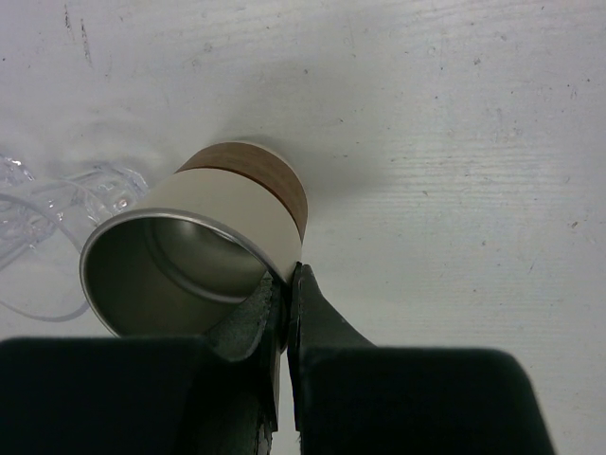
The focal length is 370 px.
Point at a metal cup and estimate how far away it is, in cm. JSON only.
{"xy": [169, 265], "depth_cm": 16.6}
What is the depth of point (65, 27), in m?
0.180
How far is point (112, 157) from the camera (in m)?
0.208
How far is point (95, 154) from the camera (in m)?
0.208
